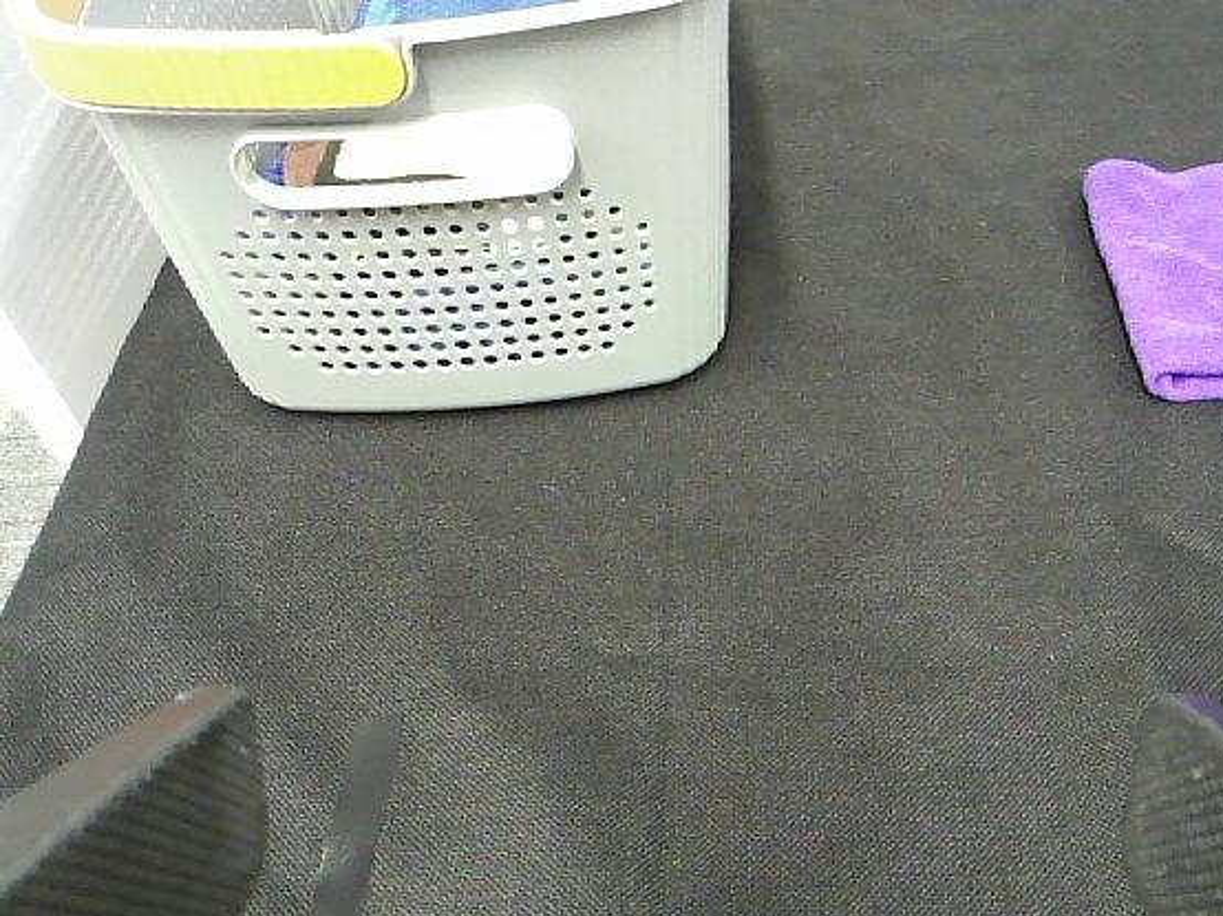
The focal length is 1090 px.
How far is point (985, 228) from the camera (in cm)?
55.7
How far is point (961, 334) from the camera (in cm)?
50.9
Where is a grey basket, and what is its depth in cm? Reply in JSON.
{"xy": [475, 285], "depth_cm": 43.6}
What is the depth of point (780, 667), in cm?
40.1
